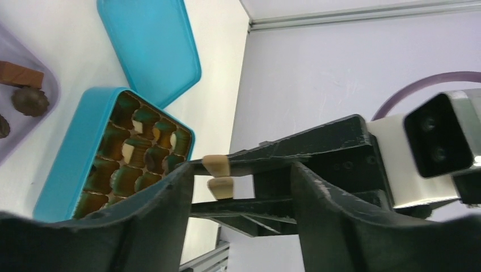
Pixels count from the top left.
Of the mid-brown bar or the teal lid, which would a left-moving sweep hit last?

the mid-brown bar

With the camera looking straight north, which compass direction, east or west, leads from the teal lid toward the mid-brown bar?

west

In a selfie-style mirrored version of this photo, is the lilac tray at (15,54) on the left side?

no

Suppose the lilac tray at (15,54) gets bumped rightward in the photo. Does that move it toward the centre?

yes

